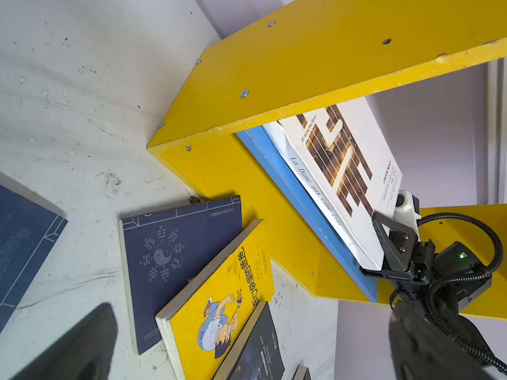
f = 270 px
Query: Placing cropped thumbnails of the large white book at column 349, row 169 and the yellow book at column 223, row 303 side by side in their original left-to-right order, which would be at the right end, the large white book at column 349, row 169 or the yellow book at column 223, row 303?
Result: the large white book
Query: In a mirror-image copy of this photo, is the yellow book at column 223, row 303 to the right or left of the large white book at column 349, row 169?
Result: right
